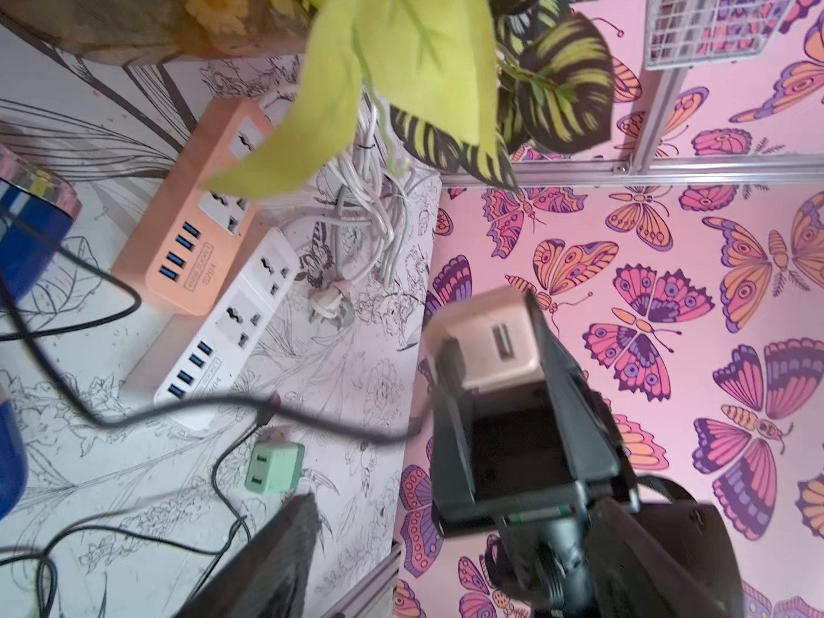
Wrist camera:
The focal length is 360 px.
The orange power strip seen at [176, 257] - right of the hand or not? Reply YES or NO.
NO
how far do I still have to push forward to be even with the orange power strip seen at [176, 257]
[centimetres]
16.4
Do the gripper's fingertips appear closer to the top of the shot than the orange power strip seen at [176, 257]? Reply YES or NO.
NO
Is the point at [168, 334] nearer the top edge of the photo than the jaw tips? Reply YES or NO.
YES
